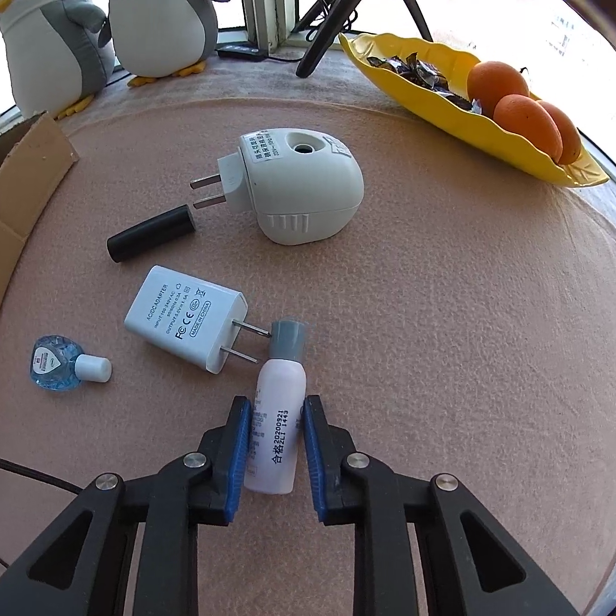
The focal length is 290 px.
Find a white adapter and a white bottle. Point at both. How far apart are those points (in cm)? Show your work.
White adapter: pixel (302, 182), depth ≈ 11.1 cm
White bottle: pixel (280, 388), depth ≈ 11.1 cm
Gap in the image plane ≈ 8.5 cm
Depth gap = 11.1 - 11.1 = 0.0 cm
Straight-line distance = √(gap in the image plane² + depth gap²) = √(8.5² + 0.0²) = 8.5 cm
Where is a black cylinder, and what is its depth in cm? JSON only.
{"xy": [175, 223], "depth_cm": 14.5}
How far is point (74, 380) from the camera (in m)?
0.13
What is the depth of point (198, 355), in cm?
11.4
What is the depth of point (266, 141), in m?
0.11
